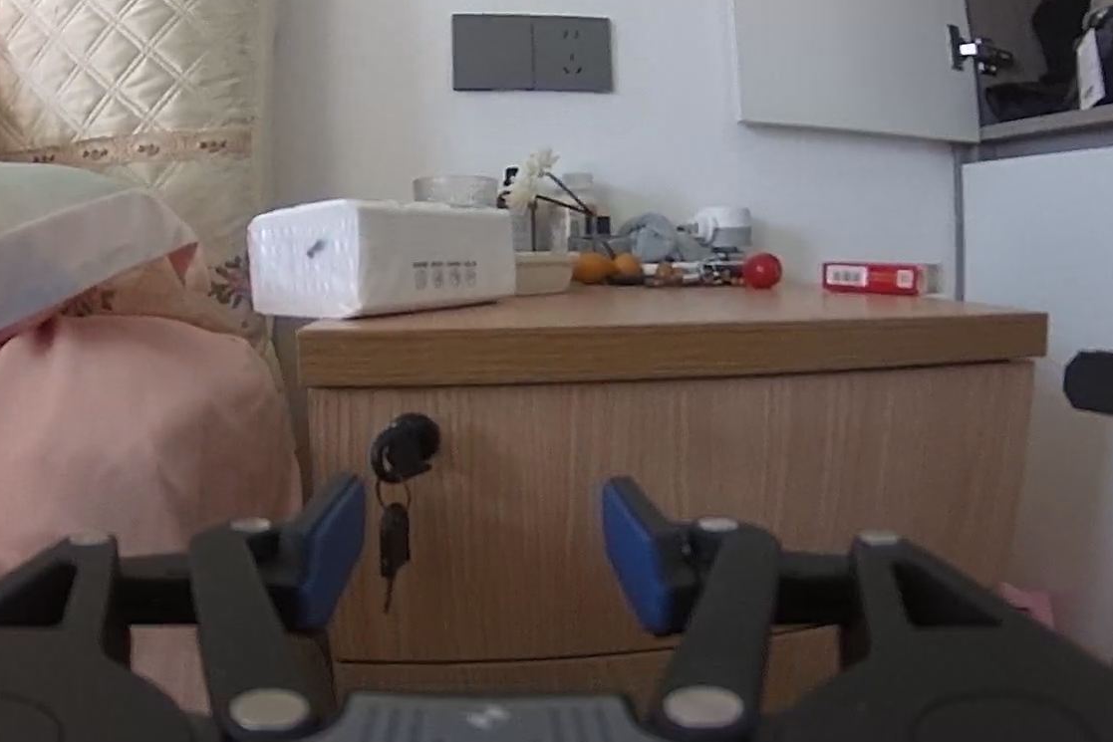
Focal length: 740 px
Which way, right or left in the camera's view, would the wall socket move if kicked on the side turned toward the red ball? Answer: left
If you stood in front of the camera, facing it, which way, left or right, would you turn your head to look straight at the white tissue pack? Answer: right
In the camera's view, should the gripper head left or right to get from the wall socket to the red ball? Answer: right
Does the right side of the frame lie nearer to the white tissue pack than the left side does? Answer: no
With equal real widths, which would appear wider in the image: the white tissue pack or the red ball? Answer: the white tissue pack
For the shortest reach from an image edge to the red box @ <880, 276>, should the arm enter from the right or left edge? Answer: right
